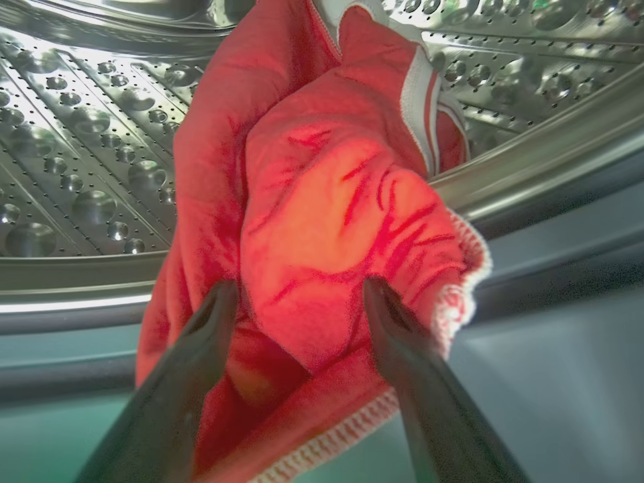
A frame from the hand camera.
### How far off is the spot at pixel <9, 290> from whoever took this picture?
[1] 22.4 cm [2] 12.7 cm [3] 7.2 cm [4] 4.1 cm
2

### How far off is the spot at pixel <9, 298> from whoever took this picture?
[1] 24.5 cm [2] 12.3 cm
2

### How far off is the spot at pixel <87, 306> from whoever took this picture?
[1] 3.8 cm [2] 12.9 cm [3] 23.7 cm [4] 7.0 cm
2

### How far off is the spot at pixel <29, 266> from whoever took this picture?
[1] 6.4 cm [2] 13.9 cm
2

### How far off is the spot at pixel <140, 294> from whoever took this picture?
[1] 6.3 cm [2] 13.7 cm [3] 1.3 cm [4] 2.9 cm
2

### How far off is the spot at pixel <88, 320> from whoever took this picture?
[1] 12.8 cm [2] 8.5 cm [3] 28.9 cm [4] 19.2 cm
1

